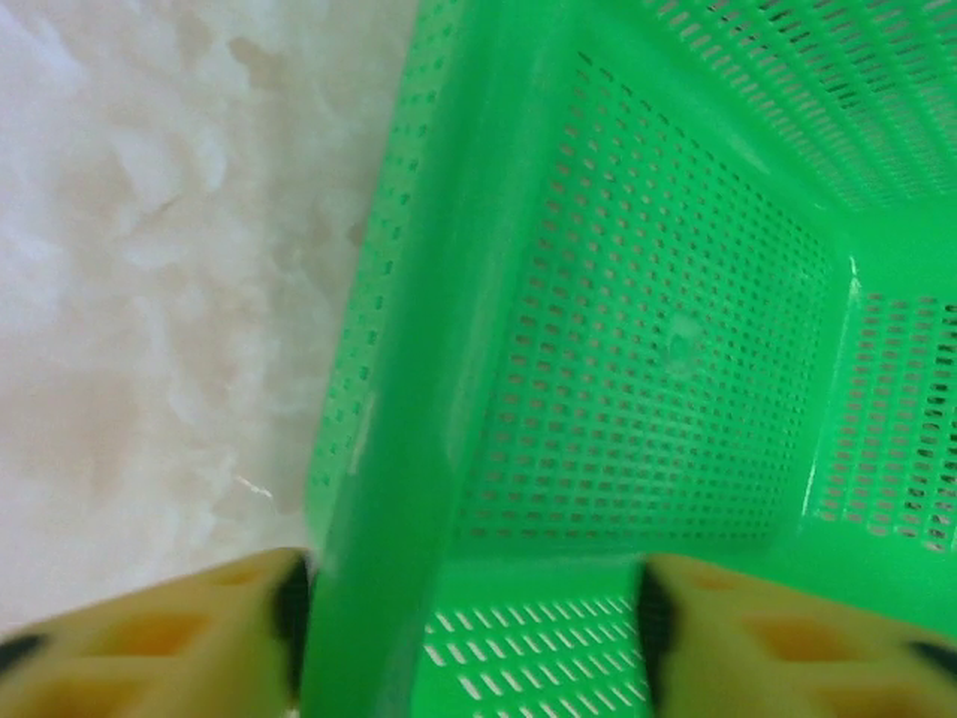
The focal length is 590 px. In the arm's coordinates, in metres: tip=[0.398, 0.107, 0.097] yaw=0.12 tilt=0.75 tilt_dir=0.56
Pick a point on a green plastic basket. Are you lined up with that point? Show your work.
Green plastic basket: pixel (652, 317)
Going straight down, the gripper lands at: (274, 453)
Offset right in the picture ≈ 0.144 m
Offset up in the picture ≈ 0.030 m
Picture right, in the arm's axes = (cos(yaw), sin(yaw)) = (cos(0.12), sin(0.12)) = (0.993, 0.120)
Picture up, in the arm's axes = (-sin(yaw), cos(yaw)) = (-0.120, 0.993)
Move = offset right · picture right + offset up · picture up = 0.144 · (0.993, 0.120) + 0.030 · (-0.120, 0.993) = (0.139, 0.047) m
Goal = tip + move = (0.398, 0.107) + (0.139, 0.047) = (0.537, 0.154) m
Length of the move = √(0.139² + 0.047²) = 0.147 m
Lined up (within 0.02 m)? 0.147 ≥ 0.02, so no
